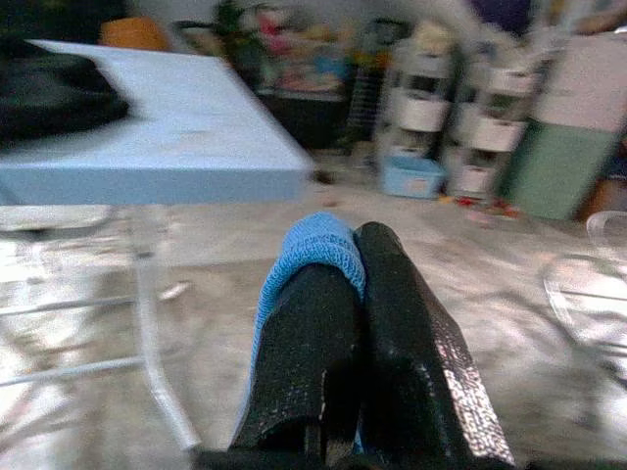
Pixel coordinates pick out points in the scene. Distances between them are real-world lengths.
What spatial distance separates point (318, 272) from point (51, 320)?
4.096 feet

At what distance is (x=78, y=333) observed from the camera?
41.33 inches

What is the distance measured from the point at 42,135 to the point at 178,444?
27.91 inches

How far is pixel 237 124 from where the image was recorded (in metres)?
0.565

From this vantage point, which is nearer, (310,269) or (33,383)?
(310,269)

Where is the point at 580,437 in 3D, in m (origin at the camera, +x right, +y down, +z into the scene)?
(0.683, 0.530, 1.019)

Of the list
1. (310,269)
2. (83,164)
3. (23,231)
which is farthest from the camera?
(23,231)

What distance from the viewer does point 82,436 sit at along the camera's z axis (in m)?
0.842

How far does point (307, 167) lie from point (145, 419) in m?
0.747

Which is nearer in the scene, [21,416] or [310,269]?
[310,269]

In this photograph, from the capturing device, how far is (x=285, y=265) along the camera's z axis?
3.16 inches

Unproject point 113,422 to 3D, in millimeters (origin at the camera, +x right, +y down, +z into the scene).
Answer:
(-442, 423, 872)

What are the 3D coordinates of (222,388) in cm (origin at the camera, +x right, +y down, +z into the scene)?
(-22.5, 38.9, 97.9)

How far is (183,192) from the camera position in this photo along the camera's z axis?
0.428m

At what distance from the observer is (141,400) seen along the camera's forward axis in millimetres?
919

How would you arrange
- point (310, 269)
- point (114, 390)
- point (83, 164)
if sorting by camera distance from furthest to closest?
point (114, 390) > point (83, 164) > point (310, 269)

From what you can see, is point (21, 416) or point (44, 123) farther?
point (21, 416)

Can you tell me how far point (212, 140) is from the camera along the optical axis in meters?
0.495

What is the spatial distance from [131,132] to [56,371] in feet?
2.293

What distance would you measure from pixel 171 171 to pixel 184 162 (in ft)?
0.068

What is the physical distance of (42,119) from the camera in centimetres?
40.8

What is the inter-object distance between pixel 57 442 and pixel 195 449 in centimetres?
28.4

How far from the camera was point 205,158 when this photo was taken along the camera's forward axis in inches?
17.51
